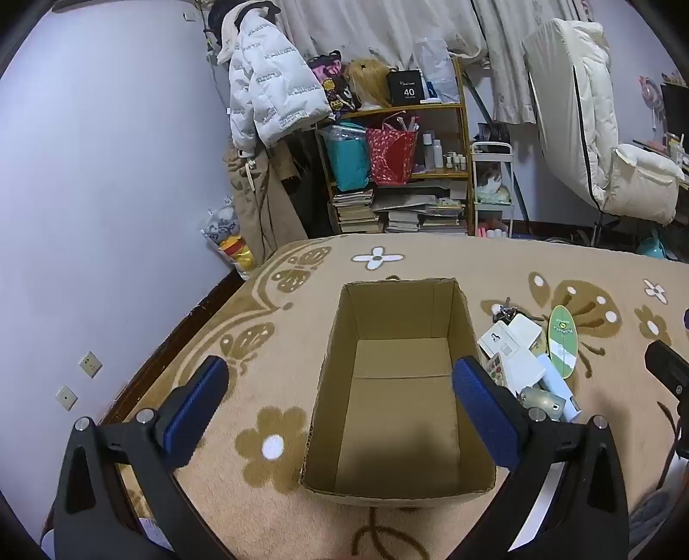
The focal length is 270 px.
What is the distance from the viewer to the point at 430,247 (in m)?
0.58

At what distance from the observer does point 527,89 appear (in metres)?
0.73

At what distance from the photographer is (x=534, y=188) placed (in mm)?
1141

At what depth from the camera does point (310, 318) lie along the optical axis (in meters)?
0.47

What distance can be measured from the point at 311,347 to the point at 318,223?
109.5cm

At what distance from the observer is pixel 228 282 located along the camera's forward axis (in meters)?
1.41

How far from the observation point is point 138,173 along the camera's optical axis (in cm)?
86.8

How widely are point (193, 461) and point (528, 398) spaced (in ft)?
1.42

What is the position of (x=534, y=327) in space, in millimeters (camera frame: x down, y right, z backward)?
(66, 278, -304)

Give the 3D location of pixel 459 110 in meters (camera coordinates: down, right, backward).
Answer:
(-0.750, 0.522, -0.907)

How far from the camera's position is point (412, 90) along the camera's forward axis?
2.918ft

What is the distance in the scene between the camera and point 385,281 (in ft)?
1.07

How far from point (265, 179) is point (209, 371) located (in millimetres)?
1226

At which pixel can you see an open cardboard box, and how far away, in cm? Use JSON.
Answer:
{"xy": [400, 387], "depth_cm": 31.8}

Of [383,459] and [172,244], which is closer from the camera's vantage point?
[383,459]

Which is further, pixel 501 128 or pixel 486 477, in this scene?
pixel 501 128

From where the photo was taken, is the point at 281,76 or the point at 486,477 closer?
the point at 486,477

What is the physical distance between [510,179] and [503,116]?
376 mm
